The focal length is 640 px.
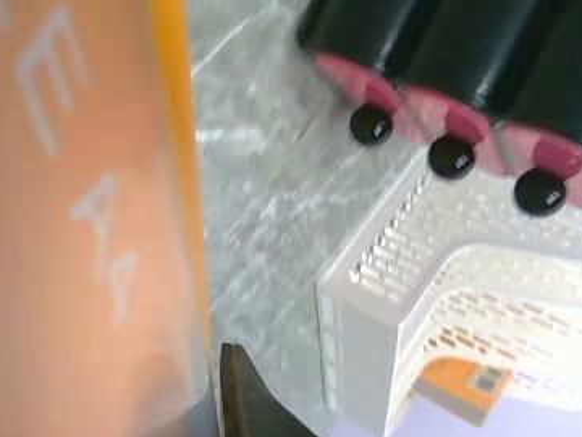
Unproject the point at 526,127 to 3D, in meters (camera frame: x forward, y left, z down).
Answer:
(0.326, -0.114, -0.044)

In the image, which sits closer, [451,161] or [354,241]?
[451,161]

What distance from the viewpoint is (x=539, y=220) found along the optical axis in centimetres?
62.1

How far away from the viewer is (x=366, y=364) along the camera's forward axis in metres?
0.662

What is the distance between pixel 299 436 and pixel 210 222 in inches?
12.29

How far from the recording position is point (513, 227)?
0.619m

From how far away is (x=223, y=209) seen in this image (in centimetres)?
39.8

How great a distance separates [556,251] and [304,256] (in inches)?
9.25

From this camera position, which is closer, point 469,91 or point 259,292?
point 469,91

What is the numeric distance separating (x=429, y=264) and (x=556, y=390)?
397mm

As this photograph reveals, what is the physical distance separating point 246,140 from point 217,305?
0.126m

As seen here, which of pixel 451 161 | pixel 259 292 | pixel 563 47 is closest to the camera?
pixel 563 47

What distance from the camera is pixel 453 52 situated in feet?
1.115

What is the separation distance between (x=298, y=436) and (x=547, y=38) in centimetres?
29.4

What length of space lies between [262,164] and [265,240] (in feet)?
0.243

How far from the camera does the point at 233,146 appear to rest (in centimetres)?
37.8

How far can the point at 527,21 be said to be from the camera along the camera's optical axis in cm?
33.1

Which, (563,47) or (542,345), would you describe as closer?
(563,47)

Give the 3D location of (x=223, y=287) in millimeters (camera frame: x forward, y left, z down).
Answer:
(443, 48, 49)

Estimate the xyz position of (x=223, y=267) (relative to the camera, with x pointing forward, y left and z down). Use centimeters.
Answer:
(43.1, 4.6, 3.4)

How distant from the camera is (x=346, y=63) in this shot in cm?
36.6

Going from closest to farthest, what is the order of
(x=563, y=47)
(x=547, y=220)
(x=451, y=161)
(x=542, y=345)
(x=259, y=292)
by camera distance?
(x=563, y=47) → (x=451, y=161) → (x=259, y=292) → (x=547, y=220) → (x=542, y=345)

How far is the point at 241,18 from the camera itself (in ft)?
1.092
